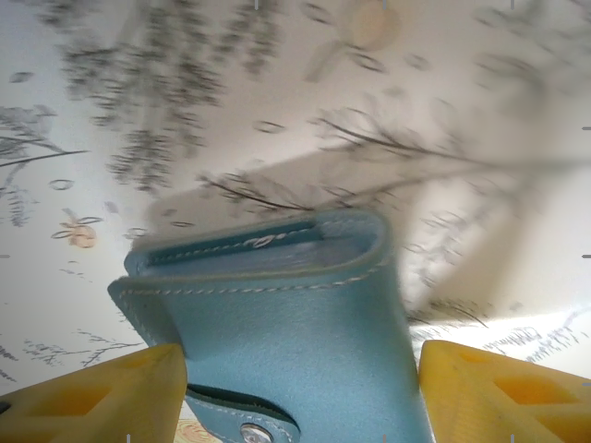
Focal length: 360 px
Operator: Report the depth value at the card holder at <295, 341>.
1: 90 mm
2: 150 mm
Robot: 1
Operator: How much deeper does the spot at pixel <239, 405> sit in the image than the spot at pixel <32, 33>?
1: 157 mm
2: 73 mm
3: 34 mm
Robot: 3
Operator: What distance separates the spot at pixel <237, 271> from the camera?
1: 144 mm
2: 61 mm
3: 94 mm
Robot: 3
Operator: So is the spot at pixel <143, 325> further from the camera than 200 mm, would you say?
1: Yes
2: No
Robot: 2
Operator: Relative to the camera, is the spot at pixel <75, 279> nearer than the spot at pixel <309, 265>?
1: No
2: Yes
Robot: 1
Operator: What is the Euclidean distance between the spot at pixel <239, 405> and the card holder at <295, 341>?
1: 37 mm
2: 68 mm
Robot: 1
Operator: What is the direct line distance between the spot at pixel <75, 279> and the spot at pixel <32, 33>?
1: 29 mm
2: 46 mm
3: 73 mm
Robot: 3
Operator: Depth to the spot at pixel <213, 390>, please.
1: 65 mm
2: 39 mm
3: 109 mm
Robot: 3
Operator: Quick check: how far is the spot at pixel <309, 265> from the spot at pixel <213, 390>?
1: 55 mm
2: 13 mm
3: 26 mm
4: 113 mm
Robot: 1
